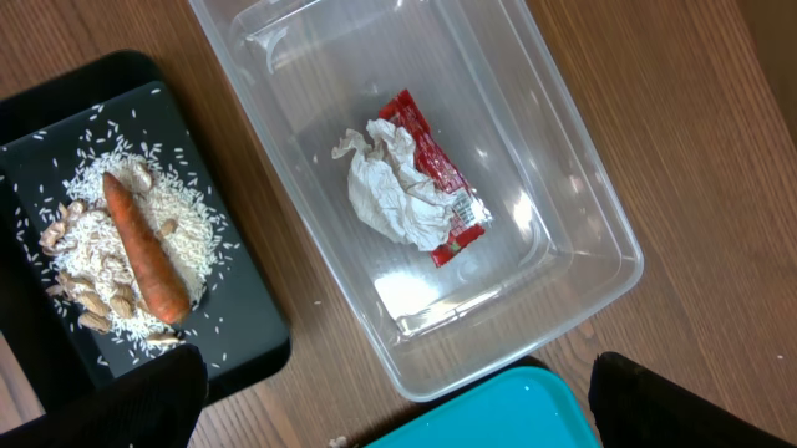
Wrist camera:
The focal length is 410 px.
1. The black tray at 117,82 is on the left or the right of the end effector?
Left
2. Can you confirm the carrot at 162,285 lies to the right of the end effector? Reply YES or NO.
NO
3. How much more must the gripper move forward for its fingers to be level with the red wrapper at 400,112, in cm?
23.9 cm
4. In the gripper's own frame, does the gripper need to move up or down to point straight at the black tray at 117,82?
Up
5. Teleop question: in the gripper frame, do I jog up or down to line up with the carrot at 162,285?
Down
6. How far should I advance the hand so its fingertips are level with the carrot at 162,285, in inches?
7.5 in
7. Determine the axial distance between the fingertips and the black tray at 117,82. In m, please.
0.267 m
